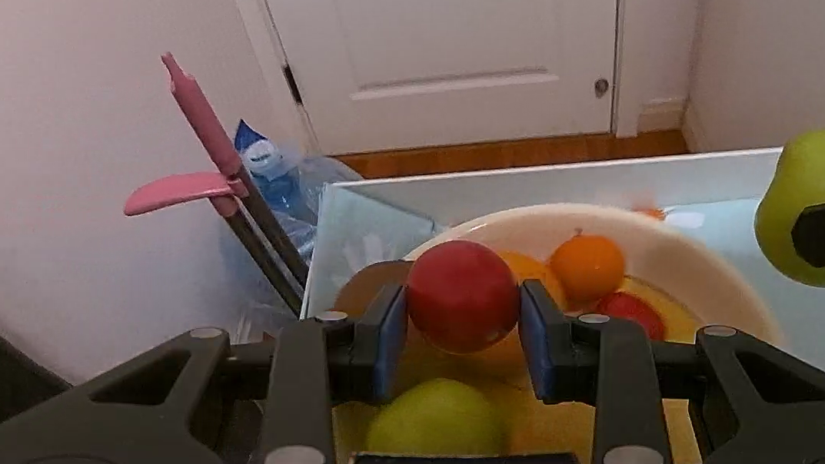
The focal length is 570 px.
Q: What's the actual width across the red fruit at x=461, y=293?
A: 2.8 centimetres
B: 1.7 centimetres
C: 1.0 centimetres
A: A: 2.8 centimetres
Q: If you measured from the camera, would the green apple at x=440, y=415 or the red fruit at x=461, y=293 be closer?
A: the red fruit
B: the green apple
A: A: the red fruit
